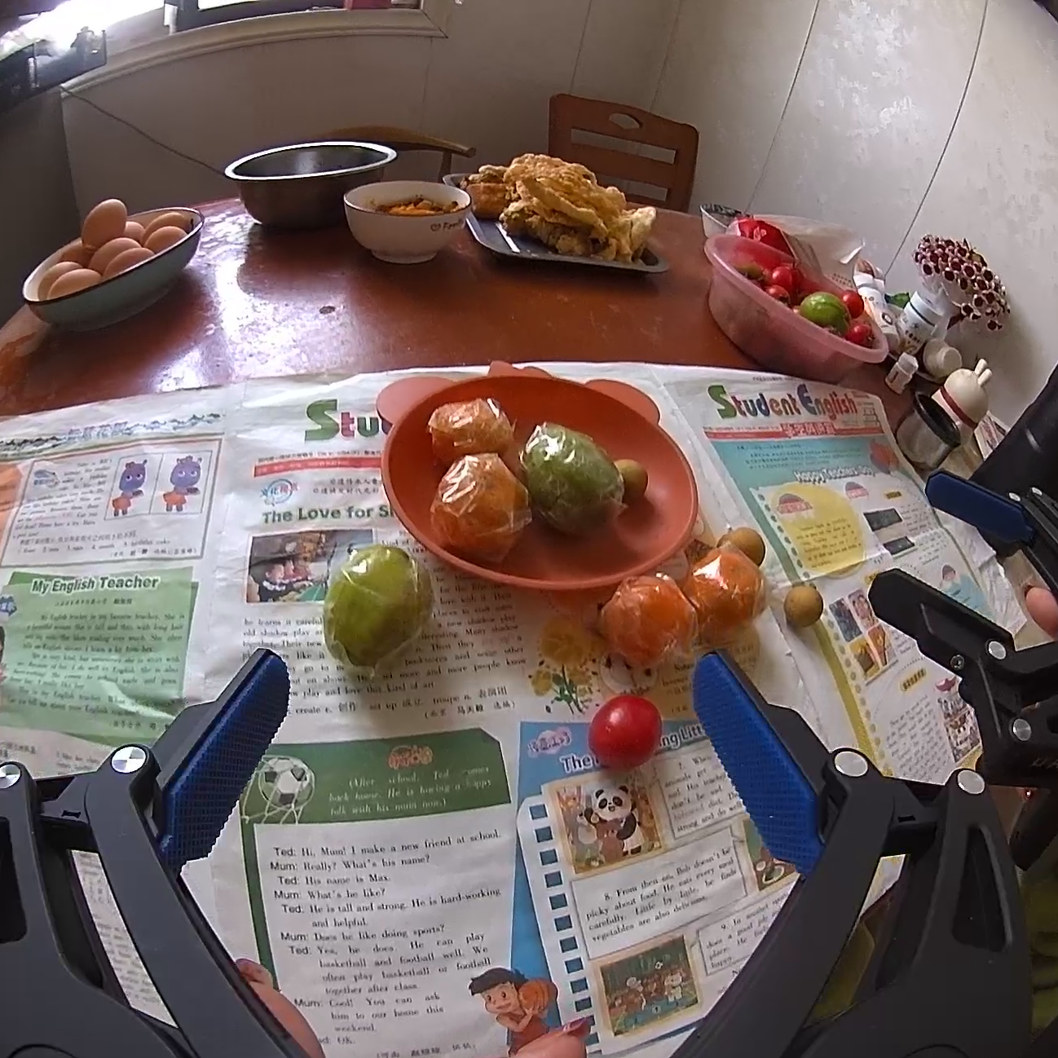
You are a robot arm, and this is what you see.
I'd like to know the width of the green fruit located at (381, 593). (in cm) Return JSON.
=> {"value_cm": 4.7}
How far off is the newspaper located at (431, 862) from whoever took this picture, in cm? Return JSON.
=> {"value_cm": 15.2}
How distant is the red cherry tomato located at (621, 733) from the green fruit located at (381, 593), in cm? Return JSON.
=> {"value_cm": 10.3}
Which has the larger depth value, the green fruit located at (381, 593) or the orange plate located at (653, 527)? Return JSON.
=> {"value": "orange plate"}
